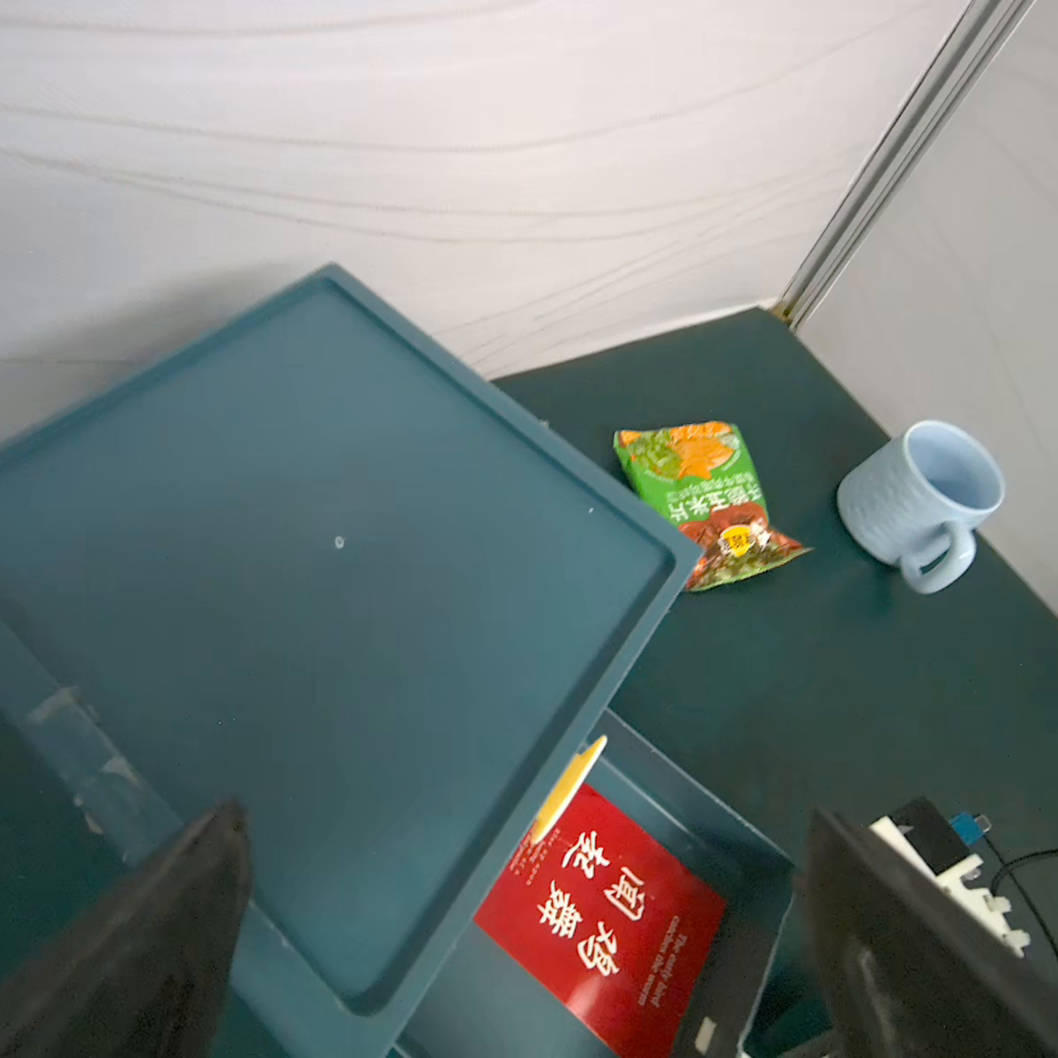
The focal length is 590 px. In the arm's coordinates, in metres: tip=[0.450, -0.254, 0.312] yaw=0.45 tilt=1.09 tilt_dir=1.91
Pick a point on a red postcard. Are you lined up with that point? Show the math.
Red postcard: at (599, 909)
Where the gripper would land if lowered vertically: (469, 892)
Offset right in the picture ≈ 0.105 m
Offset up in the picture ≈ 0.008 m (as if seen from straight overhead; perspective puts the point's pixel below the landing spot)
Picture right, in the arm's axes = (cos(yaw), sin(yaw)) = (cos(0.45), sin(0.45)) = (0.900, 0.435)
Picture up, in the arm's axes = (-sin(yaw), cos(yaw)) = (-0.435, 0.900)
Move = offset right · picture right + offset up · picture up = 0.105 · (0.900, 0.435) + 0.008 · (-0.435, 0.900) = (0.091, 0.053) m
Goal = tip + move = (0.450, -0.254) + (0.091, 0.053) = (0.541, -0.201) m
Distance to move = √(0.091² + 0.053²) = 0.105 m
Lined up (within 0.02 m)? 0.105 ≥ 0.02, so no
